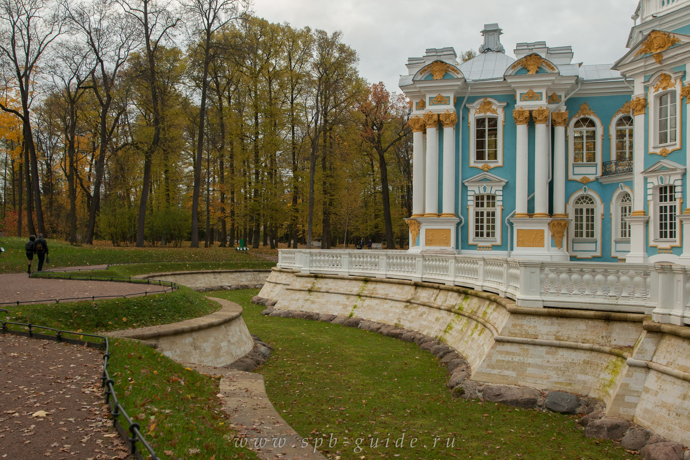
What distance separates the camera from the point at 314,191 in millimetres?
36562

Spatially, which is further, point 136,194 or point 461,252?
point 136,194

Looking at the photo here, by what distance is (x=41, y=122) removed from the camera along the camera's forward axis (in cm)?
3534

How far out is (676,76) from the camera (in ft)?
51.9

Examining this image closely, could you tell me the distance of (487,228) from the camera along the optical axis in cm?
2114

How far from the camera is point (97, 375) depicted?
6262 millimetres

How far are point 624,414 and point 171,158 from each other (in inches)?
1307

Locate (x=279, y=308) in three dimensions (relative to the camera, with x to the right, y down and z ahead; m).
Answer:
(-2.42, 2.90, 18.80)

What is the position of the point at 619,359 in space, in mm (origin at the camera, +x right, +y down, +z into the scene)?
(4248, 2005, 7871)

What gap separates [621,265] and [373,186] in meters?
34.1

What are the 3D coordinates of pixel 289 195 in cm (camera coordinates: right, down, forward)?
(-401, -249, 3697)

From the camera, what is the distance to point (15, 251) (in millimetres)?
22516

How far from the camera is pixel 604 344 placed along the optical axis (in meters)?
8.28

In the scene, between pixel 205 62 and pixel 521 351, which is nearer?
pixel 521 351

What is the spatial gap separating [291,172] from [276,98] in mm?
5349

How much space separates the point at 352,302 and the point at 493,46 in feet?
50.7

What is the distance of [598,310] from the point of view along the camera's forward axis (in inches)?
337

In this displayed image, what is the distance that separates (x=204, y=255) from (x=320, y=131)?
10782mm

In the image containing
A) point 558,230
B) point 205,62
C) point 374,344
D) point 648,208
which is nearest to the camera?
point 374,344

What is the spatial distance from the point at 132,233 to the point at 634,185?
31728mm

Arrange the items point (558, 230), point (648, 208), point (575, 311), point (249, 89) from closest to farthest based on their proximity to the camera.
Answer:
point (575, 311) → point (648, 208) → point (558, 230) → point (249, 89)

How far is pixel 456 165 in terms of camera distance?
70.1ft
